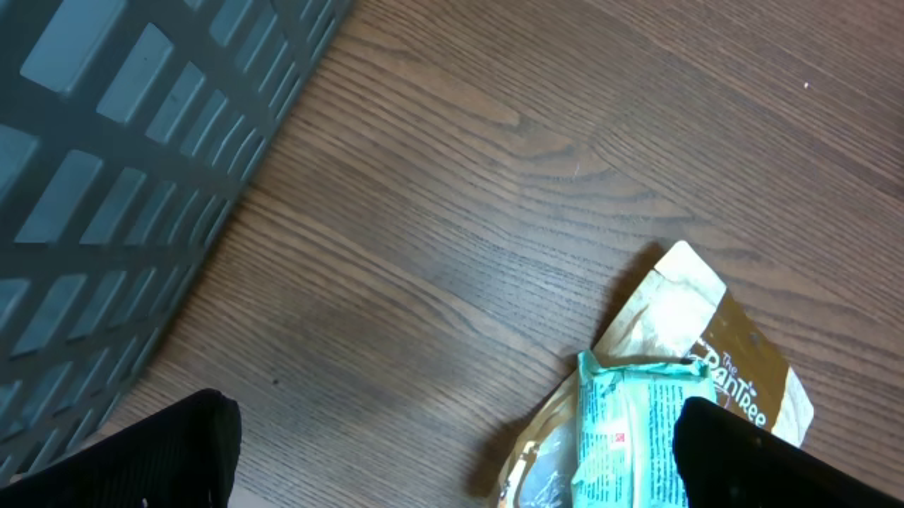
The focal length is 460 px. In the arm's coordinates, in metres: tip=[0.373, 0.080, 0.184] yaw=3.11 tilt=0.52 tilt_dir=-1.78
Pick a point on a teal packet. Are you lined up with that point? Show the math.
Teal packet: at (632, 395)
Where the gripper would land: (421, 325)
Offset right in the image ≈ 0.114 m
Offset up in the image ≈ -0.033 m
Image right, in the arm's axes = (cos(yaw), sin(yaw)) = (cos(3.11), sin(3.11)) = (-1.000, 0.032)
Image up, in the arm's axes = (-sin(yaw), cos(yaw)) = (-0.032, -1.000)
Move = offset right × image right + offset up × image up = 0.114 × (-1.000, 0.032) + (-0.033) × (-0.032, -1.000) = (-0.113, 0.037) m
New position = tip + move = (0.373, 0.080) + (-0.113, 0.037) = (0.260, 0.117) m
Distance to move = √((-0.113)² + 0.037²) = 0.119 m
Lined up (within 0.02 m)? 0.119 ≥ 0.02, so no
